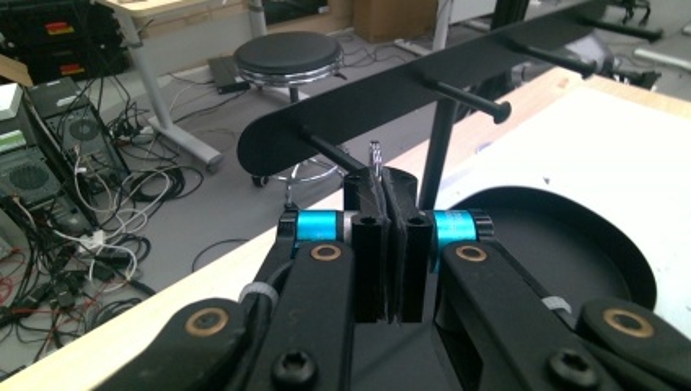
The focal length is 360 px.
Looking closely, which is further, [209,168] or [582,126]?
[209,168]

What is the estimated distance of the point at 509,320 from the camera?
5.6cm

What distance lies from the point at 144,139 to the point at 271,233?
5.062ft

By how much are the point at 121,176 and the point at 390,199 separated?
5.027ft

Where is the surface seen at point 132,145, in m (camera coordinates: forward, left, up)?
(1.581, 0.957, 0.225)

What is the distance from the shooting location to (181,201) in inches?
52.02

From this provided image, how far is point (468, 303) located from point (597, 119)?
1.767 ft

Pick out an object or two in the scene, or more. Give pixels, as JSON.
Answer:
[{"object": "small metal clip", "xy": [375, 155]}]

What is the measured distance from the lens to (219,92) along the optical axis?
6.460 ft

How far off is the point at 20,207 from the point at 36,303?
0.282 metres

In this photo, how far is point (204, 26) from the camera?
4.925 feet

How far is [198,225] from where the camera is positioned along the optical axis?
4.040 ft

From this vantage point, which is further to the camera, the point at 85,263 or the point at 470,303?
the point at 85,263

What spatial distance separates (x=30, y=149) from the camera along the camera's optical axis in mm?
978

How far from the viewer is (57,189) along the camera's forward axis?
3.508 feet

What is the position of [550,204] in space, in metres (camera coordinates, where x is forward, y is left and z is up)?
(0.327, -0.190, -0.008)

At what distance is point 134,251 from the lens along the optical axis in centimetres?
115.0

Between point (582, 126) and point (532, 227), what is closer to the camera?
point (532, 227)
